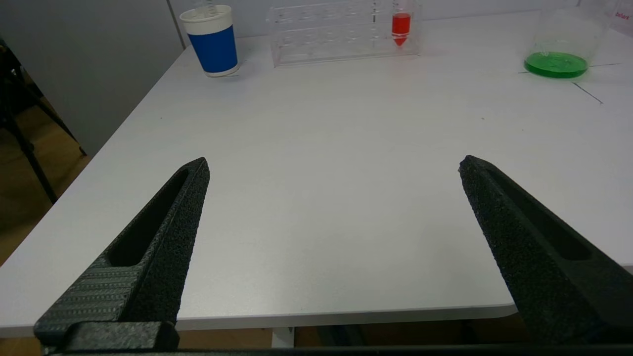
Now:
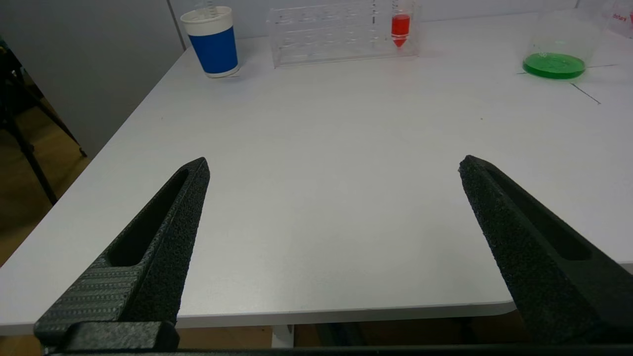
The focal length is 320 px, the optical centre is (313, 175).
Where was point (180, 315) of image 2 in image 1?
[180, 316]
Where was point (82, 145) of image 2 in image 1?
[82, 144]
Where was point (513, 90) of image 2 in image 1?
[514, 90]
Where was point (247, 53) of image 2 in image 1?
[247, 52]
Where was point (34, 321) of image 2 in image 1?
[34, 322]
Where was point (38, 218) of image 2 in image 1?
[38, 217]
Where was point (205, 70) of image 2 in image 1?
[205, 69]
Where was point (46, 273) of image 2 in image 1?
[45, 274]
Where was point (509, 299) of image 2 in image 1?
[510, 302]
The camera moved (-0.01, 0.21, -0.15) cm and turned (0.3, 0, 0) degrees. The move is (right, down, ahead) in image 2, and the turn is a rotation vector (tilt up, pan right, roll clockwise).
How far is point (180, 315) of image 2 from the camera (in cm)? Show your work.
Match in image 1: (180, 316)
Lens distortion: small
With the camera's turn undone = (180, 316) rotated by (-0.3, 0, 0) degrees = (180, 318)
Parallax in y = 318 - 315 = 3 px, too small to triangulate
Depth ~ 22.4 cm
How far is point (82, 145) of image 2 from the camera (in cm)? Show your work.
Match in image 1: (82, 144)
Lens distortion: small
With the camera's turn undone = (82, 144) rotated by (-0.3, 0, 0) degrees = (82, 146)
Parallax in y = 146 - 145 = 1 px, too small to triangulate
Depth ~ 98.7 cm
